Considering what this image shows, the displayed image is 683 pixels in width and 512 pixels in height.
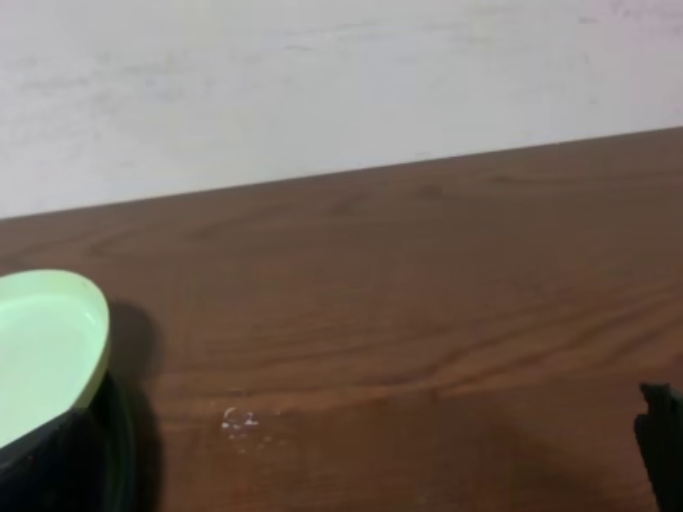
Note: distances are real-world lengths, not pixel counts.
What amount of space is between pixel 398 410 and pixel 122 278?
0.951 feet

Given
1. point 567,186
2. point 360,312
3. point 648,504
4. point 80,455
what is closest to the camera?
point 80,455

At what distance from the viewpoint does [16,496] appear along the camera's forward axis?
78 millimetres

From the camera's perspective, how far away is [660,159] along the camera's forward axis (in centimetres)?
53.5

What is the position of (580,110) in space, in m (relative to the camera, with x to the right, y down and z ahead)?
(0.260, -0.158, 0.580)

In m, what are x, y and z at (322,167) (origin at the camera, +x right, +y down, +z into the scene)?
(-0.020, -0.099, 0.609)

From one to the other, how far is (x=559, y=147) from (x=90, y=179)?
519 millimetres

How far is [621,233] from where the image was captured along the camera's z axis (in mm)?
435

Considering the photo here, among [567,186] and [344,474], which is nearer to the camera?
[344,474]

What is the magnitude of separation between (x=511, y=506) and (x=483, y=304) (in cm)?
15.5

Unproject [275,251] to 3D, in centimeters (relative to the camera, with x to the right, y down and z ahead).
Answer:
(-5.7, -0.4, 48.5)

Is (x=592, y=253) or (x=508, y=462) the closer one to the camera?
(x=508, y=462)

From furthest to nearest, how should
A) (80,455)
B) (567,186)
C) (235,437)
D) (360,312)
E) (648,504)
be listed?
(567,186), (360,312), (235,437), (648,504), (80,455)

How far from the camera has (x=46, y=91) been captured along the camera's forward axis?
0.558 m

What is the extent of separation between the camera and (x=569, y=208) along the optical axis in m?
0.480

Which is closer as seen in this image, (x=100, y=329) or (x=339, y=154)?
(x=100, y=329)

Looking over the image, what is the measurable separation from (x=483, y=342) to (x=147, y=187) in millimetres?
429

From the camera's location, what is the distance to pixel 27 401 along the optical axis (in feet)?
1.096

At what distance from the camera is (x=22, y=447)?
8.1cm

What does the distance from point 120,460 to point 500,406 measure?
21.2 cm

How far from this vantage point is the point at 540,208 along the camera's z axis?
1.597 feet

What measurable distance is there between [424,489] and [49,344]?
26.2 centimetres

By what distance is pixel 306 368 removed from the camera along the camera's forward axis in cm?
35.6
